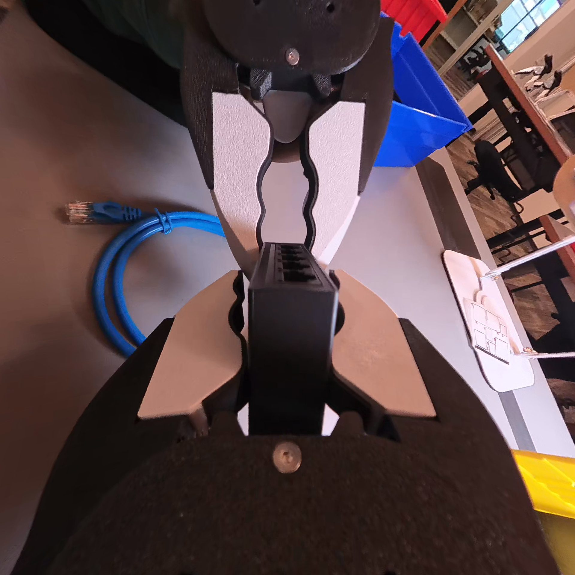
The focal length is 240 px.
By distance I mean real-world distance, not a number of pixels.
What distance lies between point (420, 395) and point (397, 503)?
29 mm

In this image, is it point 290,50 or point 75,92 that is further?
point 75,92

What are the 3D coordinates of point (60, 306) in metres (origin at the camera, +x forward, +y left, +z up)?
(0.141, 0.133, -0.011)

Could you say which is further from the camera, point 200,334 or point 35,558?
point 200,334

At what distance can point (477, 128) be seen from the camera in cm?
423.8

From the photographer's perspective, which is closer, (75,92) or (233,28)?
(233,28)

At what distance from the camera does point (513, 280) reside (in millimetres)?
2609

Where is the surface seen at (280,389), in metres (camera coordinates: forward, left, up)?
(0.070, 0.002, -0.030)

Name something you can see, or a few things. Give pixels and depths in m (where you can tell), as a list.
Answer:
- switch [290, 326]: 0.065 m
- blue bin [417, 124]: 0.316 m
- cord [124, 249]

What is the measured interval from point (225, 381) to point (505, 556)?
0.204 feet

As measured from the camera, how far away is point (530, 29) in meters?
4.11

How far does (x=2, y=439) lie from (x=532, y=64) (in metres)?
5.88

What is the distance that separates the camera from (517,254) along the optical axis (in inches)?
120.22

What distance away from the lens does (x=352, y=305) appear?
99 mm

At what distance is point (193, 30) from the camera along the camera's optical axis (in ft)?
0.33

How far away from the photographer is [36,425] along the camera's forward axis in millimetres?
120

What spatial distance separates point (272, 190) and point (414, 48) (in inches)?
17.06

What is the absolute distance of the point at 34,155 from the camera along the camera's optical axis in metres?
0.16
